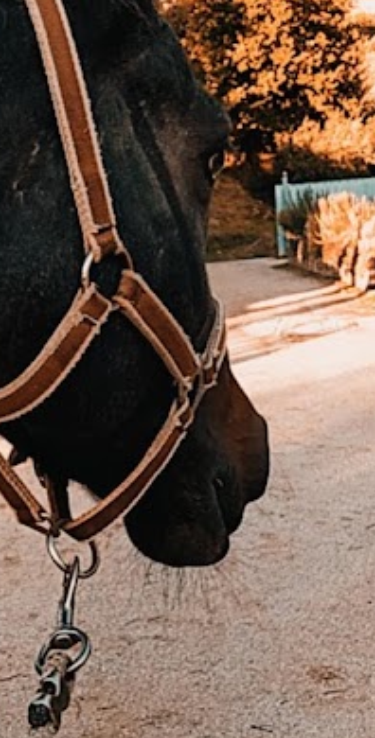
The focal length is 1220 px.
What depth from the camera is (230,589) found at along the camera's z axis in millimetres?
5701

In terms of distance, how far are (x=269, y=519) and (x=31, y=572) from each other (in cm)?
149

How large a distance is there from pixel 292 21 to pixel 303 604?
2631 centimetres

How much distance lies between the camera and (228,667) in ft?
15.7

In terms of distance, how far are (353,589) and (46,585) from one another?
1.48 m

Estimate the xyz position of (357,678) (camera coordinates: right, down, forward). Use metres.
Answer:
(0.64, 1.18, 4.64)

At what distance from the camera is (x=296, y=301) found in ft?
54.6

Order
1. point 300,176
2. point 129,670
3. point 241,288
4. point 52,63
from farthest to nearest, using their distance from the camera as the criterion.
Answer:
point 300,176, point 241,288, point 129,670, point 52,63

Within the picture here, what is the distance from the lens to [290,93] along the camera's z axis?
102ft

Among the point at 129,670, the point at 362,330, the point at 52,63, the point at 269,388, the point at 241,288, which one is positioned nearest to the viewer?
the point at 52,63

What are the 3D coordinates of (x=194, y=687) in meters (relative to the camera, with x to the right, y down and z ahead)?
(0.03, 1.22, 4.59)

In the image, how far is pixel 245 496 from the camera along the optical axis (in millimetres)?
1966

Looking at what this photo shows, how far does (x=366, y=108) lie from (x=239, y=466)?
97.4ft

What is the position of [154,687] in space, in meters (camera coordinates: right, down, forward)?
(-0.13, 1.22, 4.60)

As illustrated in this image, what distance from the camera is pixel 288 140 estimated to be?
3038cm

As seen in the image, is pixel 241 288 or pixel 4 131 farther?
pixel 241 288

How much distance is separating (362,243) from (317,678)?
1348 centimetres

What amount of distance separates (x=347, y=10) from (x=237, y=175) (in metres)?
5.04

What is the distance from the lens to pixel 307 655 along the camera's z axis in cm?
488

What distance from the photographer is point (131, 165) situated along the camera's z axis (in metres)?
1.52

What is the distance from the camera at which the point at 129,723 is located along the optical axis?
4.27 meters

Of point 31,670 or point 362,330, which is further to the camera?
point 362,330
